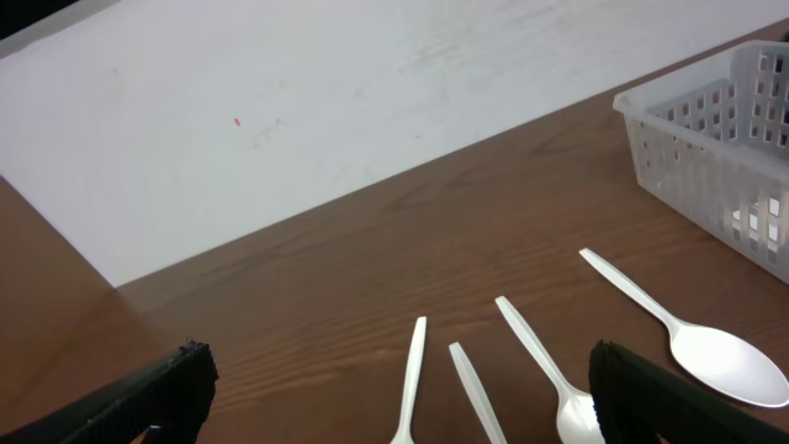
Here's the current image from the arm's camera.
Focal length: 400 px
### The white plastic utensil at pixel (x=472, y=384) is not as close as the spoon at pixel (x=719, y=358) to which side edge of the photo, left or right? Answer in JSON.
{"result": "right"}

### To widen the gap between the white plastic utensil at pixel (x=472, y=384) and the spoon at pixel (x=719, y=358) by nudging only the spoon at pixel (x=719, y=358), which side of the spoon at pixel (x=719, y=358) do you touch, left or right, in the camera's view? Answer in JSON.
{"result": "left"}

